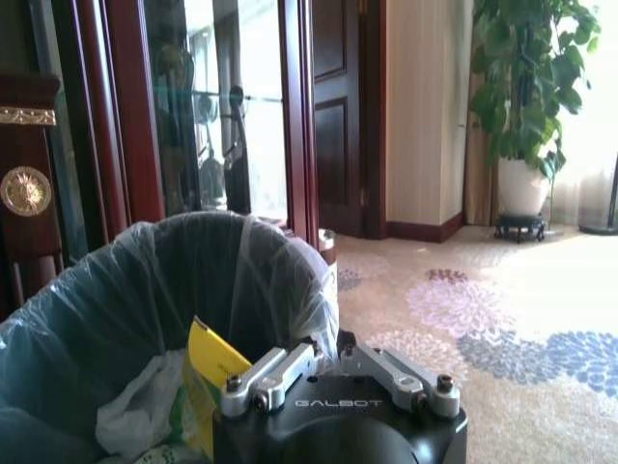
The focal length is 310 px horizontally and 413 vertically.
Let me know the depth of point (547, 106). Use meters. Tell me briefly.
Point (547, 106) is at a depth of 1.87 m.
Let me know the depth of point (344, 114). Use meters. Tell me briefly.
Point (344, 114) is at a depth of 2.37 m.
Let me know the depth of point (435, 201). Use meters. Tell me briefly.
Point (435, 201) is at a depth of 2.18 m.
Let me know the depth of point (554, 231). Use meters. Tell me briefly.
Point (554, 231) is at a depth of 2.29 m.
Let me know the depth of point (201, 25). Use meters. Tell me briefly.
Point (201, 25) is at a depth of 0.68 m.
